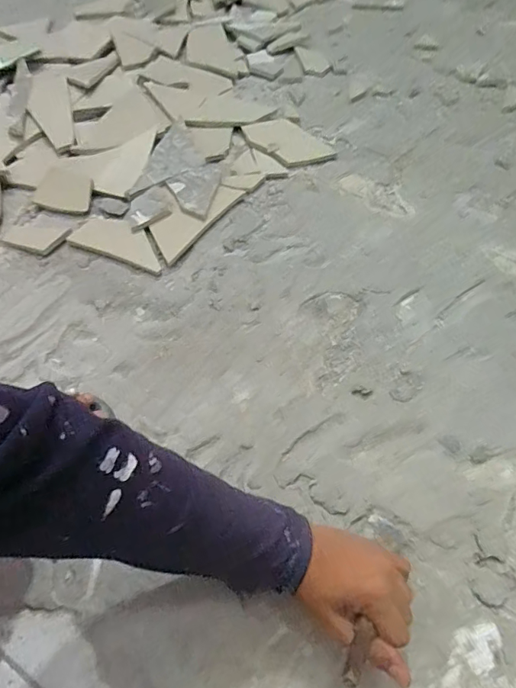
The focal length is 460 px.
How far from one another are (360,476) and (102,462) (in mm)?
334

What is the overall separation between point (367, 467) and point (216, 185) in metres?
0.512

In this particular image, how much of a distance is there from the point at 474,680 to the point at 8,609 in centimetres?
46.3

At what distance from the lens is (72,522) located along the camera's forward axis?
31.2cm

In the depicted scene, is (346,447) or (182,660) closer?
(182,660)

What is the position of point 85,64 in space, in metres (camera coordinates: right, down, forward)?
(-0.363, -0.590, 0.981)

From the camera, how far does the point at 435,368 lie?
0.623 m

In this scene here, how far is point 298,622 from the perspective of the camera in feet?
1.528

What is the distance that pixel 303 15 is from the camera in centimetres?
114.9

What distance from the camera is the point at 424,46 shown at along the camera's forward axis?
3.530ft

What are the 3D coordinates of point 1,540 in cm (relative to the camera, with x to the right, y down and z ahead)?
(-16.5, 12.6, 29.9)

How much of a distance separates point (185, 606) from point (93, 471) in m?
0.245

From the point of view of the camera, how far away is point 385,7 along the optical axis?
118.3 cm

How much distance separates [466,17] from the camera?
3.771ft

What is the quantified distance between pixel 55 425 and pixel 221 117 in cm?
78.6

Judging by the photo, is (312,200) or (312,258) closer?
(312,258)

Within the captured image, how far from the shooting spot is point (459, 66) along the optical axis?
1.014m

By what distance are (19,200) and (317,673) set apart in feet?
2.593

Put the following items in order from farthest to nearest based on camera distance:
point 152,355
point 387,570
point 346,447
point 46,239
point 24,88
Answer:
1. point 24,88
2. point 46,239
3. point 152,355
4. point 346,447
5. point 387,570

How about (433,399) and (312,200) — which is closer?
(433,399)

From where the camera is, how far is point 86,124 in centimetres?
85.0

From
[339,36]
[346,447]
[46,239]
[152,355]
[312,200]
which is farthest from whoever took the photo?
[339,36]

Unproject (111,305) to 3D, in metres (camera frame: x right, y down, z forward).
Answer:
(-0.207, -0.054, 0.657)
